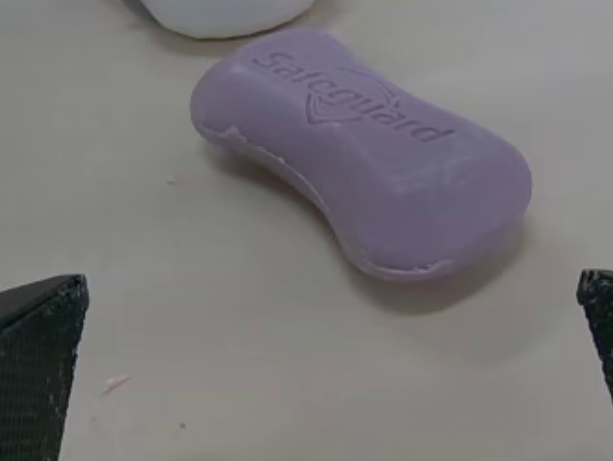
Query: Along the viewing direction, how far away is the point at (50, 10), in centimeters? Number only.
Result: 26.0
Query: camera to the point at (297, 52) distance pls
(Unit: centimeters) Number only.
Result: 18.7
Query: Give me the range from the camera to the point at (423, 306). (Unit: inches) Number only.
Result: 6.1
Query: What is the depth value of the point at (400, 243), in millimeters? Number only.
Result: 147
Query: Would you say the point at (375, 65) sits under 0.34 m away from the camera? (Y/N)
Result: Y
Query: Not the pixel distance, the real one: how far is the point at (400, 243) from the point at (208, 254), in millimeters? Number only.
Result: 47
